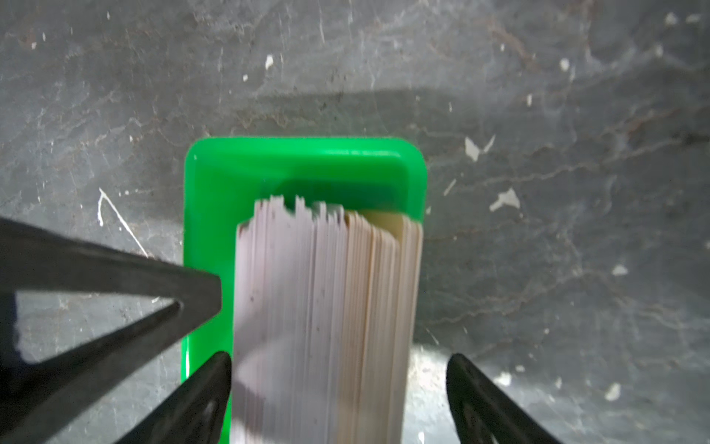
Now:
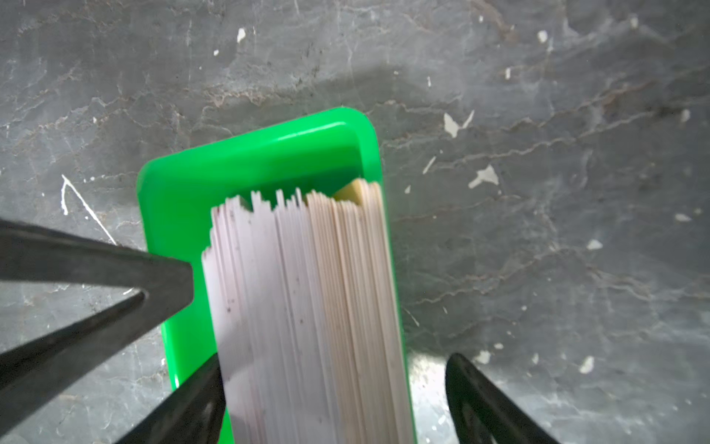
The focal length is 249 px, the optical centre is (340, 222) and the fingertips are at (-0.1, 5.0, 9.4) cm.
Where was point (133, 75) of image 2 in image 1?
[168, 98]
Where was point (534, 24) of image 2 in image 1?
[556, 53]
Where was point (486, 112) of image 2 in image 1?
[508, 137]
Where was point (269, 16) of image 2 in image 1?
[296, 44]
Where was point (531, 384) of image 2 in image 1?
[554, 409]
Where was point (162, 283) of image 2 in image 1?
[195, 294]
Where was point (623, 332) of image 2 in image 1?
[651, 360]
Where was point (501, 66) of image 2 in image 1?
[523, 93]
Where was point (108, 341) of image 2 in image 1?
[148, 346]
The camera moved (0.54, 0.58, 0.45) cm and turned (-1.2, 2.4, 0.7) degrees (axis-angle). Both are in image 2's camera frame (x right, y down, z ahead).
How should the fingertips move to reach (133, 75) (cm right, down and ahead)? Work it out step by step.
Match in image 1: (168, 98)
Lens distortion: small
Corrected for the turn = (168, 98) rotated by (1.2, -2.4, -0.7) degrees = (148, 90)
Shift in x = 148 − 133 = 15 px
Pixels from centre = 148 − 340 = -192 px
Depth = (focal length × move right − pixels from centre × move ahead) ÷ shift = (249 × 0.54 − (-192) × 0.45) ÷ 15 = (134.46 − (-86.4)) ÷ 15 = 220.86 ÷ 15 = 14.7 cm
Right of the camera ≈ -12.2 cm
Down from the camera ≈ -8.2 cm
Offset = (right, down, depth) − fingertips = (-12.2, -8.2, 14.7) − (-0.1, 5.0, 9.4) = (-12.1, -13.2, 5.3) cm
Would closing now pinch that exact spot? no
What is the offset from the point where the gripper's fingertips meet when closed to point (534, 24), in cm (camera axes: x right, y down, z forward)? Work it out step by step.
Match in image 1: (556, 53)
Lens distortion: small
Corrected for the turn = (556, 53) rotated by (1.2, -2.4, -0.7) degrees = (539, 49)
Shift in y = 49 − 24 = 25 px
Pixels from centre = 49 − 222 = -173 px
Depth = (focal length × move down − pixels from centre × move ahead) ÷ shift = (249 × 0.58 − (-173) × 0.45) ÷ 25 = (144.42 − (-77.85)) ÷ 25 = 222.27 ÷ 25 = 8.9 cm
Right of the camera ≈ 7.0 cm
Down from the camera ≈ -6.6 cm
Offset = (right, down, depth) − fingertips = (7.0, -6.6, 8.9) − (-0.1, 5.0, 9.4) = (7.1, -11.6, -0.5) cm
Would closing now pinch that exact spot? no
